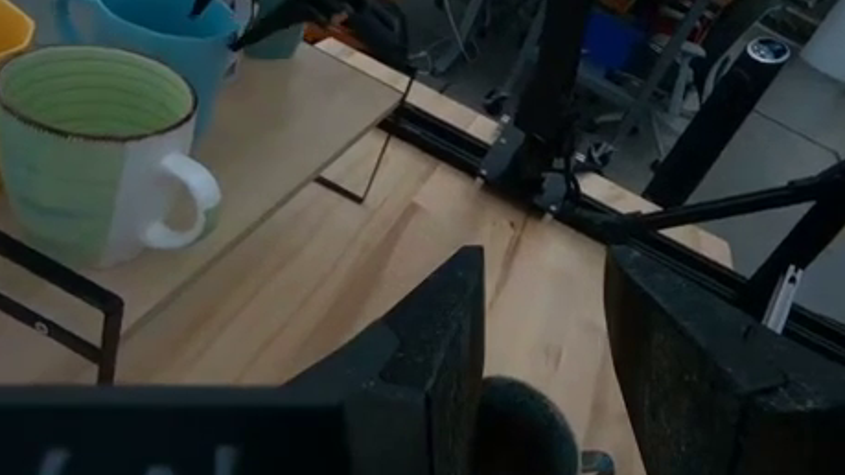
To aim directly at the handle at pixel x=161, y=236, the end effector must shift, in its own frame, down.
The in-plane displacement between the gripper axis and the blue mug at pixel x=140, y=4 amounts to 26.0 cm to the left and 2.7 cm up.
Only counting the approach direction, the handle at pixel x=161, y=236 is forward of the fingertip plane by 19.8 cm.
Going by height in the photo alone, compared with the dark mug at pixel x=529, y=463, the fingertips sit higher.
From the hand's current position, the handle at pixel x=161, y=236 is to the left.
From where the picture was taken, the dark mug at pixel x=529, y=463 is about 44.5 cm away.
